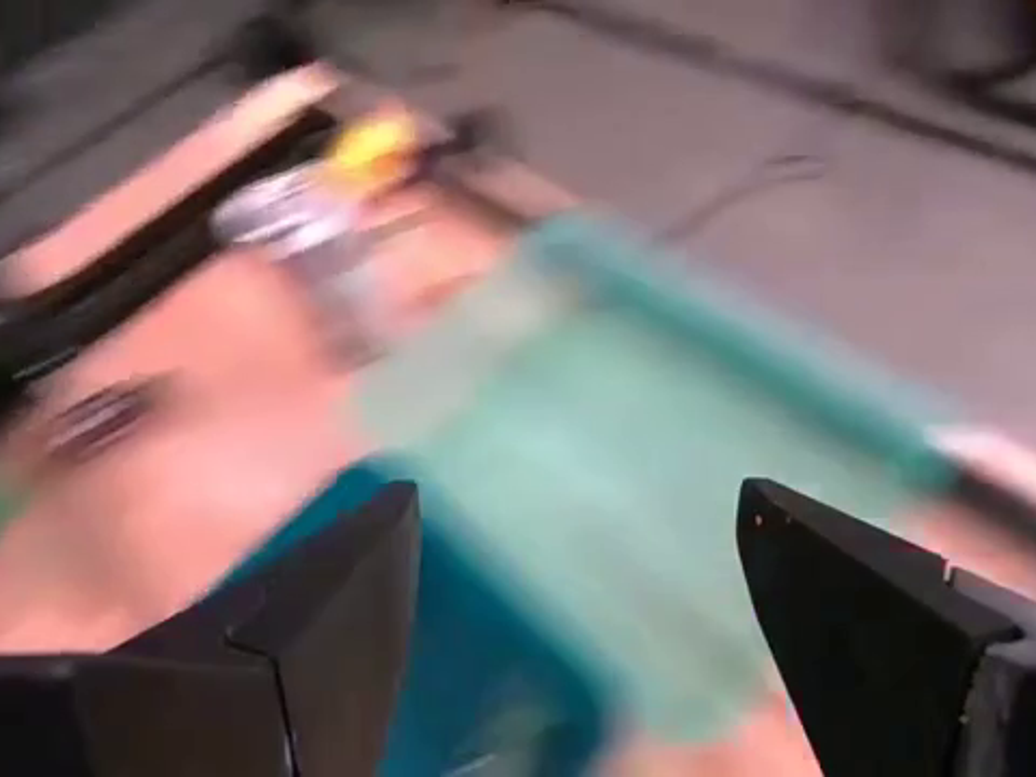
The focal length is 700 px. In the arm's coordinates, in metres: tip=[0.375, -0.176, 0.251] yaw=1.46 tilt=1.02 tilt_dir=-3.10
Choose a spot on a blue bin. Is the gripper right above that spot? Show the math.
Blue bin: pixel (501, 702)
Where the gripper would land: (679, 769)
Gap right in the picture ~ -0.080 m
Gap up in the picture ~ 0.029 m
Picture right, in the arm's axes = (cos(yaw), sin(yaw)) = (cos(1.46), sin(1.46)) = (0.111, 0.994)
Picture up, in the arm's axes = (-sin(yaw), cos(yaw)) = (-0.994, 0.111)
Move = gap right * picture right + gap up * picture up = -0.080 * (0.111, 0.994) + 0.029 * (-0.994, 0.111) = (-0.038, -0.076) m
New position = tip + move = (0.375, -0.176) + (-0.038, -0.076) = (0.337, -0.252) m
Distance to move = sqrt((-0.038)**2 + (-0.076)**2) = 0.085 m
Lined up (within 0.02 m)? 0.085 >= 0.02, so no
